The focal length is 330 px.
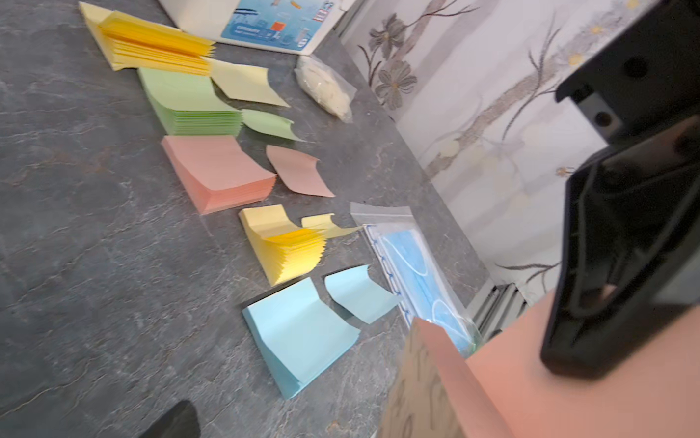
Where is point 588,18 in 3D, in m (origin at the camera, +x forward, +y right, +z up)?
(0.636, 0.443, 0.347)

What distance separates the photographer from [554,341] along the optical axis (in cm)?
8.0

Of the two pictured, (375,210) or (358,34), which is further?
(358,34)

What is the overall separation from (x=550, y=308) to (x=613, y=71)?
0.085 m

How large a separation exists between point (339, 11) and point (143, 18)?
30.9cm

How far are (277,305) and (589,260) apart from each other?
23.8cm

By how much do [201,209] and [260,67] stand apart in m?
0.288

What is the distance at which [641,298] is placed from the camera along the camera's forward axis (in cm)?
7.0

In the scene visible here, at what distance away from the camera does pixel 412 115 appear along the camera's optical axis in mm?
843

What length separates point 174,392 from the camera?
207 mm

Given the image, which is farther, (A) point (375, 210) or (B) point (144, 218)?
(A) point (375, 210)

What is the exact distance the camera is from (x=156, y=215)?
262 mm

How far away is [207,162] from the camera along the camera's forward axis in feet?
1.007

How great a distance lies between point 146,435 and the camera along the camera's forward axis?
3.01 inches

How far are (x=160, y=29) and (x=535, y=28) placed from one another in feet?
2.244

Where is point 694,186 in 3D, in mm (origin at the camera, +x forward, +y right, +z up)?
(77, 79, 7)

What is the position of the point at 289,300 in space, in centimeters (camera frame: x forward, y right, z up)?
(29.4, -5.5, -6.9)

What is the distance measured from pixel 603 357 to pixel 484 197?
2.492ft

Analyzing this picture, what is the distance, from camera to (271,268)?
0.302m

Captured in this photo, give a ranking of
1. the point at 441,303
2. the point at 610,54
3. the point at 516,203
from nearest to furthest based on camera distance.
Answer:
the point at 610,54, the point at 441,303, the point at 516,203

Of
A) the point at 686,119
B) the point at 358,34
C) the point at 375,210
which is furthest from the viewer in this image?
the point at 358,34

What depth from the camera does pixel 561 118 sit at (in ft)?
2.236

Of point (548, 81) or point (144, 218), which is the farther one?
point (548, 81)
